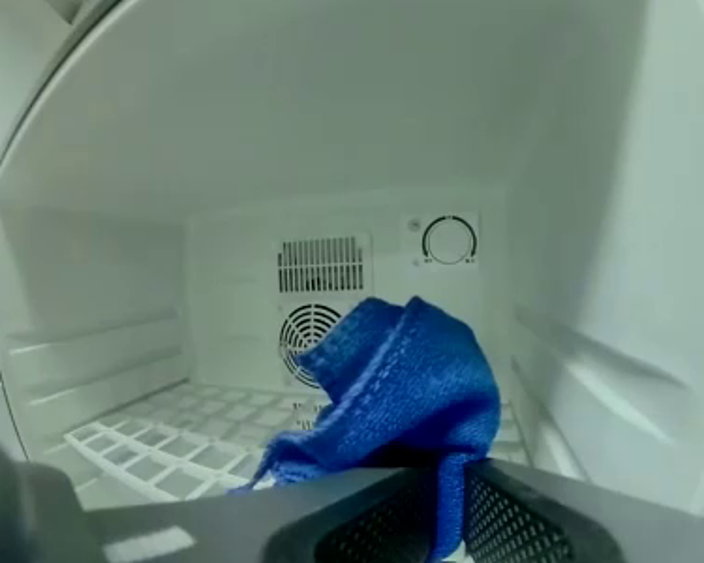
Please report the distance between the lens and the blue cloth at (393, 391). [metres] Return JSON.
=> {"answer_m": 0.070}
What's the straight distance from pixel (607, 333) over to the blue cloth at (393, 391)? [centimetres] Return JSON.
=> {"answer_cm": 6.2}
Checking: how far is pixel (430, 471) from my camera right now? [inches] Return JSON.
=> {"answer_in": 2.7}
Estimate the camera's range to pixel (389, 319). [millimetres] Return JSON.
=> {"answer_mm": 85}
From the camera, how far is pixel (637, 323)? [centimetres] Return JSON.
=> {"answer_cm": 4.2}
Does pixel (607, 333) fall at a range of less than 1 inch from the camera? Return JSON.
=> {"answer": false}
